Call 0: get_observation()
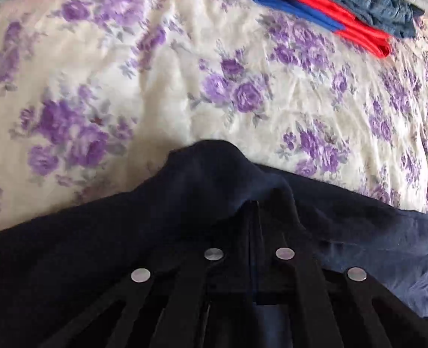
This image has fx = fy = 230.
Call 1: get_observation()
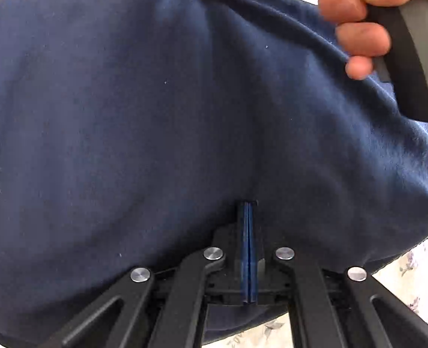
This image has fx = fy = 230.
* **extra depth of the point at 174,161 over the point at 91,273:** 2.6 cm
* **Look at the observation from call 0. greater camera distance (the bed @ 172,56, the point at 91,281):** The bed @ 172,56
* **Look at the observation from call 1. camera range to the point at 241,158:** 12.2 cm
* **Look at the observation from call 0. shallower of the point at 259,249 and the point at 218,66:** The point at 259,249
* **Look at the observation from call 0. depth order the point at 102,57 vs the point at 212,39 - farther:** The point at 212,39
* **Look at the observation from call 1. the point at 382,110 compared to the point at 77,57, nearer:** The point at 77,57
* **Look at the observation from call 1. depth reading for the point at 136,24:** 11.5 cm
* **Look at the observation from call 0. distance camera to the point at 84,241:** 9.1 cm
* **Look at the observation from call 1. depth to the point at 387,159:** 13.5 cm
